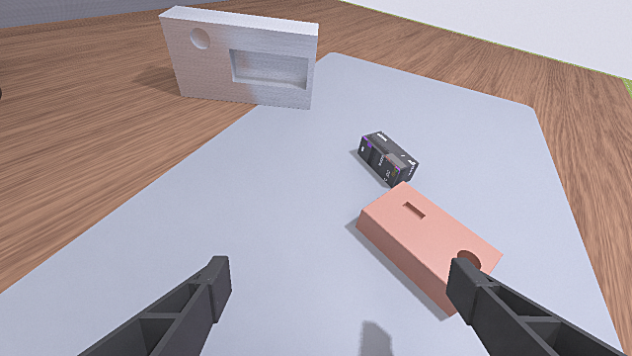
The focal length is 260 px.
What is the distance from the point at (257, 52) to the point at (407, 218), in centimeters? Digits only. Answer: 23
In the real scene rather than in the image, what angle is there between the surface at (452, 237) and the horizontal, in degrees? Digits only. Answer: 0
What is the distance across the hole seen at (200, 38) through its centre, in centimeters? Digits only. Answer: 2
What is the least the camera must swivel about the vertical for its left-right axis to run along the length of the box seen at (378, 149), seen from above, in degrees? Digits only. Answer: 60
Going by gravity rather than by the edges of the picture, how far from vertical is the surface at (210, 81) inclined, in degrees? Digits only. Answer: 0
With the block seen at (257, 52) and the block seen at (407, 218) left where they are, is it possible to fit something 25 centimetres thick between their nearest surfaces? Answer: nope
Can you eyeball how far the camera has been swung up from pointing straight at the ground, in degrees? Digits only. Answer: 45
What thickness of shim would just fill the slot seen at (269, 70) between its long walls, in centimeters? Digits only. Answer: 3
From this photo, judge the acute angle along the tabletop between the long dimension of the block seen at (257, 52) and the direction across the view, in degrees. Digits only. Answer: 1
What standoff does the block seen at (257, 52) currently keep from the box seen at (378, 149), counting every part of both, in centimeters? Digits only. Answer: 9
